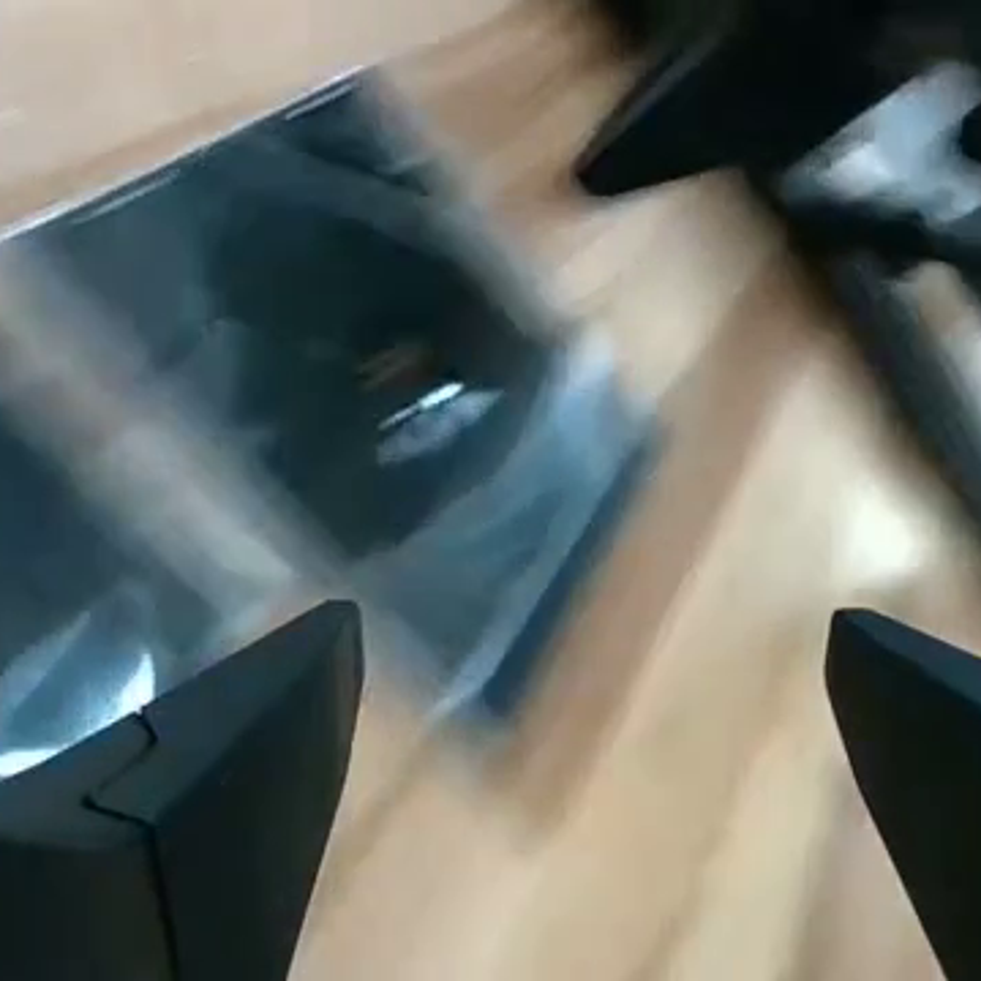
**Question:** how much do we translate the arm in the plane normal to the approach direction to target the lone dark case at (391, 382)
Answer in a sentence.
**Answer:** Move 4.8 centimeters left and 0.5 centimeters up to align with the lone dark case at (391, 382).

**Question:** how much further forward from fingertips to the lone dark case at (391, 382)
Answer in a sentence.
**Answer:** That'd be 13.1 centimeters.

